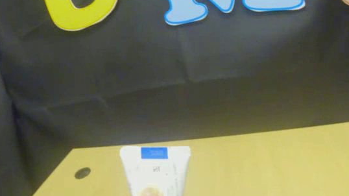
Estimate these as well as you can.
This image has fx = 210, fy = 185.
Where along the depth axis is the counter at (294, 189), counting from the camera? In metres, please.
I'd estimate 0.336 m.
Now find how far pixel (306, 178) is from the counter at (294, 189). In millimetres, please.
Straight line: 48 mm.
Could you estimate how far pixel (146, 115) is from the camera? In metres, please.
0.661 m.
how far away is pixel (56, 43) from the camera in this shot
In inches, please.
Close to 24.7 in.
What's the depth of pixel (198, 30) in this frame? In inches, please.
That's 20.9 in.
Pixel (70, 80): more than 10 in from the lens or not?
yes
